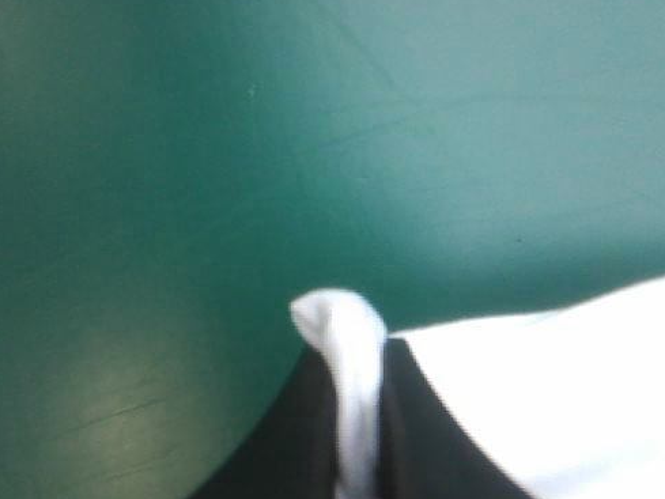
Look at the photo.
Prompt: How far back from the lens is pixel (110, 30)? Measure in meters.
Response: approximately 0.226 m

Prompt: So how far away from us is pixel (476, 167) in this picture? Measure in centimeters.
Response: approximately 21.7 cm

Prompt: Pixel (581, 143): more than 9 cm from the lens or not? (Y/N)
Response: Y

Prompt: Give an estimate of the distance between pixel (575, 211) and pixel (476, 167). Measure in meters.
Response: approximately 0.035 m

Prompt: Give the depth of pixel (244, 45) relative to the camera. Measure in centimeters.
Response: approximately 22.2 cm

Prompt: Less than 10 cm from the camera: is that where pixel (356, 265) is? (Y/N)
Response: N

